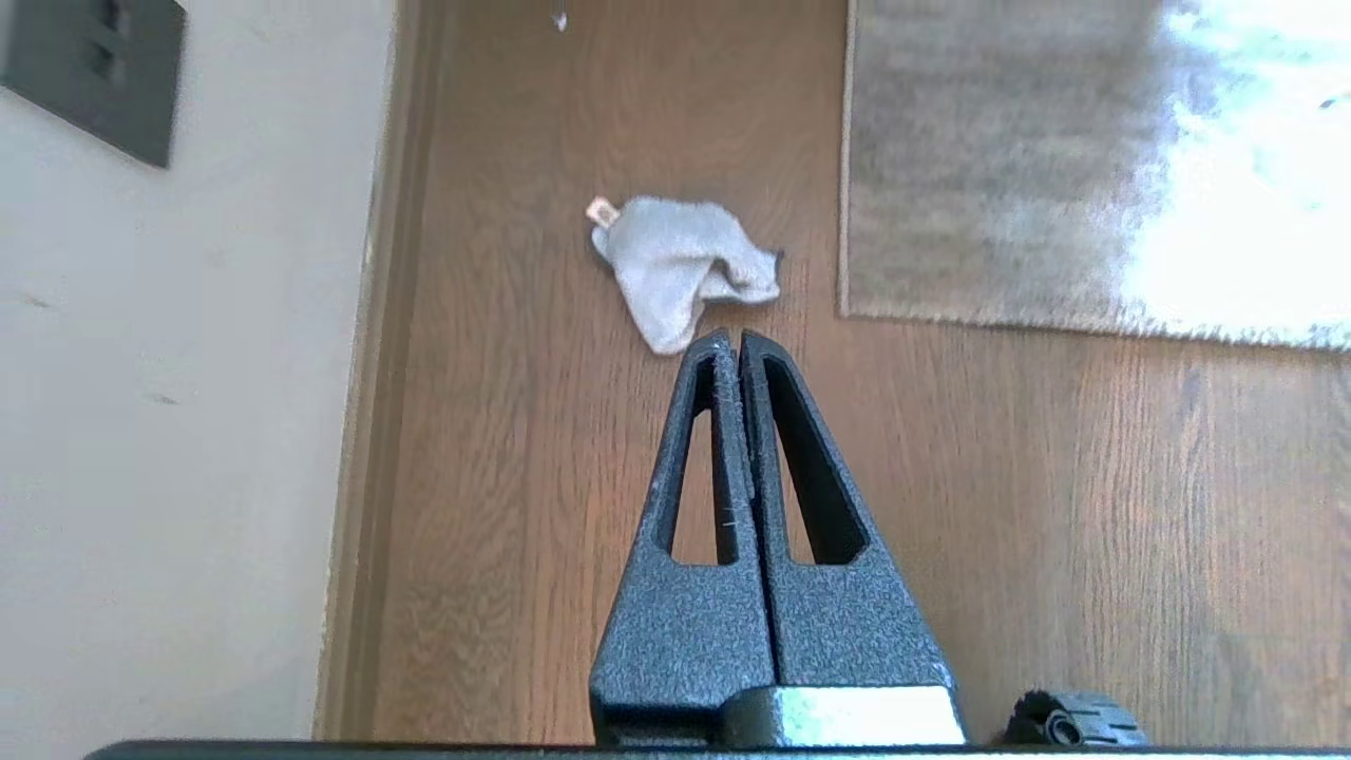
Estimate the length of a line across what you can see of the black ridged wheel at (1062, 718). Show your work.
Actual size ≈ 10.5 cm
Edge pixels: (1011, 717), (1136, 720)
Apparent size = √((1136 − 1011)² + (720 − 717)²) = 125 px
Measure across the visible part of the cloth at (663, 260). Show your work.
Actual size ≈ 11.8 cm
Edge pixels: (620, 285), (736, 219)
Apparent size = √((736 − 620)² + (285 − 219)²) = 133 px
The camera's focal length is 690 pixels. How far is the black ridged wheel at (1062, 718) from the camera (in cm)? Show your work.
Depth = focal length × actual size / apparent size = 690 × 10.5 / 125 = 58.0 cm
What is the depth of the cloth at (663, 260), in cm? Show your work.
Depth = focal length × actual size / apparent size = 690 × 11.8 / 133 = 61.2 cm
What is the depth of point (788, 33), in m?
0.67
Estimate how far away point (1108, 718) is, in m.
0.52
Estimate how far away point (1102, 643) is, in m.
0.62
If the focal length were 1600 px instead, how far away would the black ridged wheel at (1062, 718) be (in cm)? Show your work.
Depth = focal length × actual size / apparent size = 1600 × 10.5 / 125 = 134.4 cm
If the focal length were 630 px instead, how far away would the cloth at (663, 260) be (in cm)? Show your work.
Depth = focal length × actual size / apparent size = 630 × 11.8 / 133 = 55.9 cm
